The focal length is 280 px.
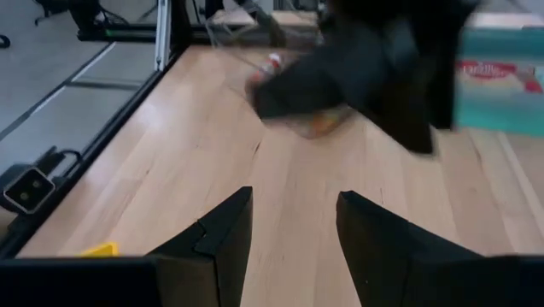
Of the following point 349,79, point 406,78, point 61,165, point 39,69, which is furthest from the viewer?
point 39,69

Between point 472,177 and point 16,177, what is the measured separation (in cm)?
53.5

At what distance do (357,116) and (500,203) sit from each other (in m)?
0.204

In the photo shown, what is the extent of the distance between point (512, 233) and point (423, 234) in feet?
1.019

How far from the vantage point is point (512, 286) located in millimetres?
38

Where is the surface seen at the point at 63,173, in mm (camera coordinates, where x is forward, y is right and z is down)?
(374, -283, 27)

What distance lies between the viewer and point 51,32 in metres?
2.842

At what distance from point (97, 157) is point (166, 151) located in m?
0.104

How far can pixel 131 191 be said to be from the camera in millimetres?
357

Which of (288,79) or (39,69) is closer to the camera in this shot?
(288,79)

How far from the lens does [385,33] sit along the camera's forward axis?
11.2cm

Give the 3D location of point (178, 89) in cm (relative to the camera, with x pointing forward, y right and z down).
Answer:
(50.9, -17.1, -11.8)

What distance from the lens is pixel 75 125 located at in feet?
5.873

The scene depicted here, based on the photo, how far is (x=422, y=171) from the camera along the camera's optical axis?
346 mm

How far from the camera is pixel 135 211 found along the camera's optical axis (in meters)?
0.336

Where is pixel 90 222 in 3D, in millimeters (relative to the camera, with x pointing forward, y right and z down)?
(330, -218, 83)

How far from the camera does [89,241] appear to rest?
313 millimetres

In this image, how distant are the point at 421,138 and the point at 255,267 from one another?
0.202 meters

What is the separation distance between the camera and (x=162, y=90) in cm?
51.1

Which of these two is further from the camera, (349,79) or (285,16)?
(285,16)

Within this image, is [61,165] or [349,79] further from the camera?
[61,165]

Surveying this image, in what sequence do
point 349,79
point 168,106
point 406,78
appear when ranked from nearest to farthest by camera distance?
point 349,79 → point 406,78 → point 168,106

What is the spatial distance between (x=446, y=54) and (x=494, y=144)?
290 millimetres
